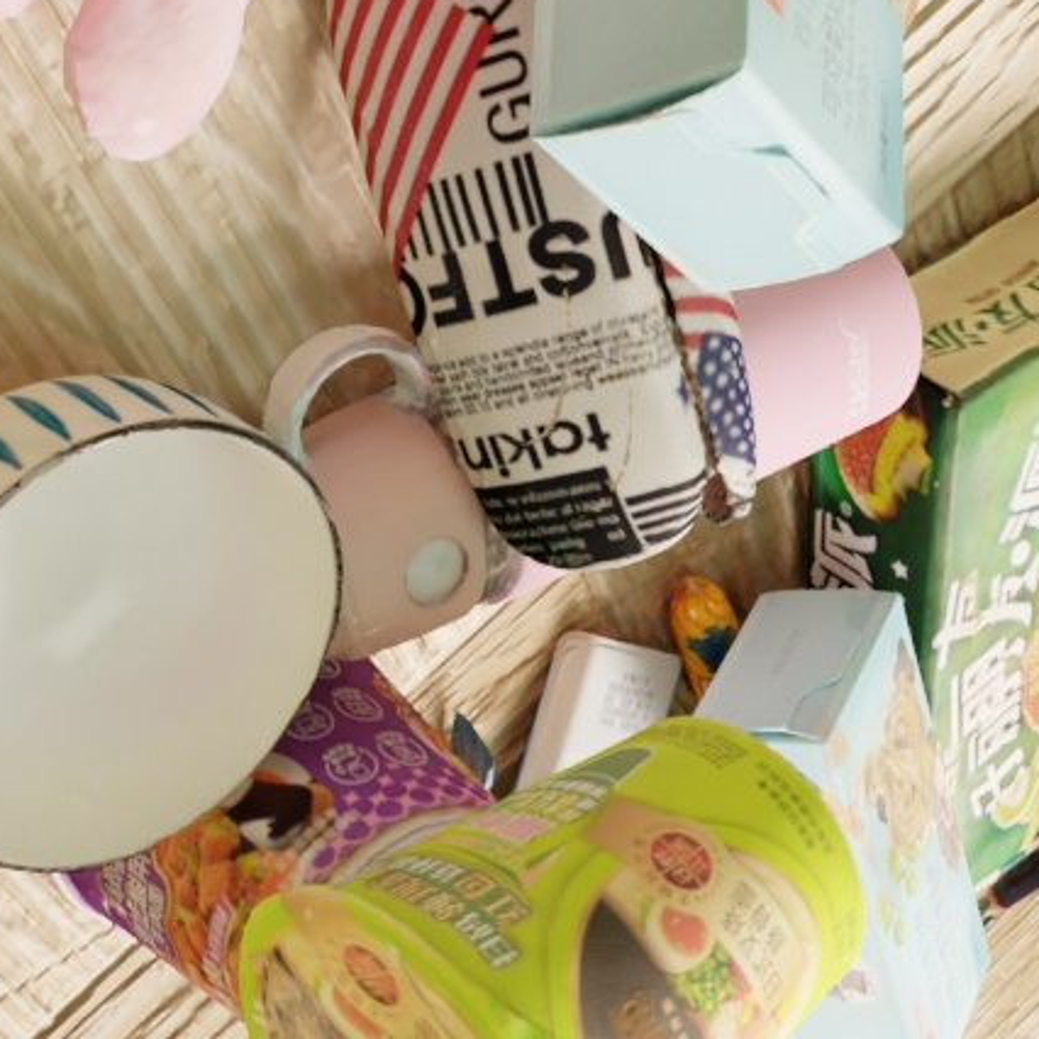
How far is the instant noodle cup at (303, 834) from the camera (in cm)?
59.7
